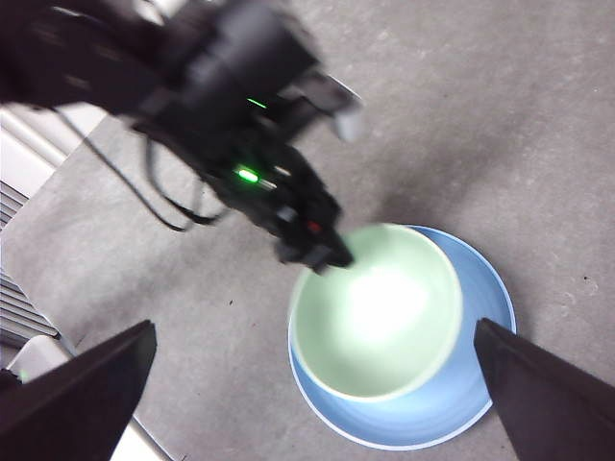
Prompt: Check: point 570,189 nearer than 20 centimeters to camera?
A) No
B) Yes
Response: A) No

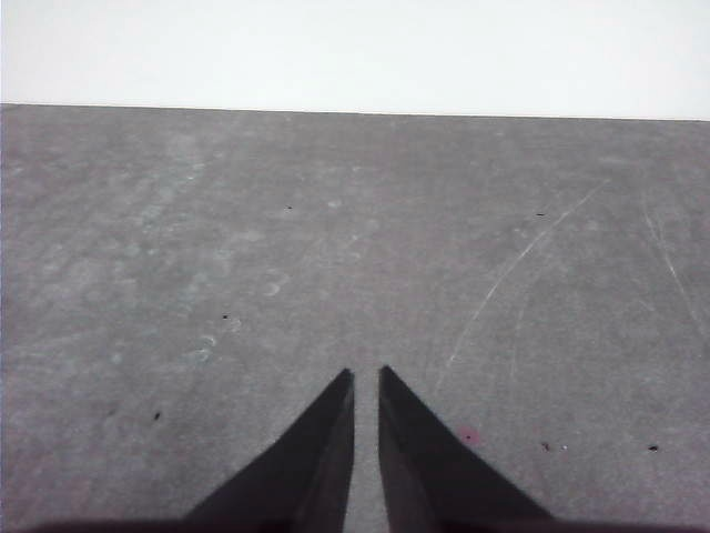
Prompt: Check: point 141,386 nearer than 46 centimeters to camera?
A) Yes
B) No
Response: A) Yes

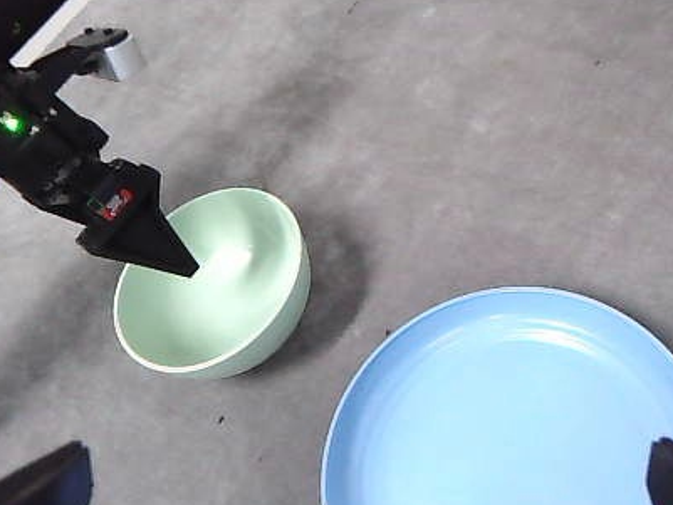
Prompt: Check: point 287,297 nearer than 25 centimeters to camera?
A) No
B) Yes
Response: A) No

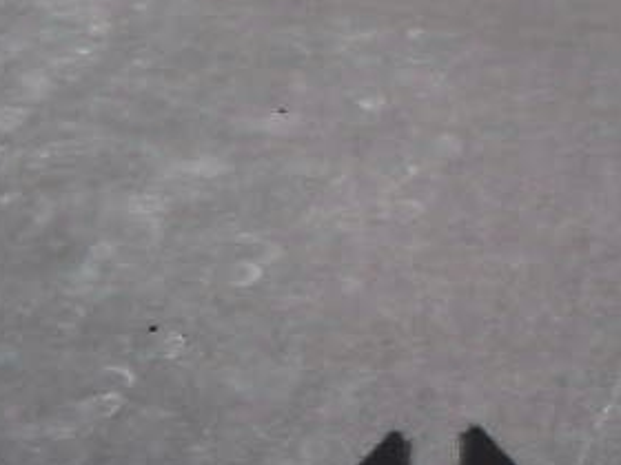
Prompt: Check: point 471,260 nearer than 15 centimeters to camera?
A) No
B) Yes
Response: A) No

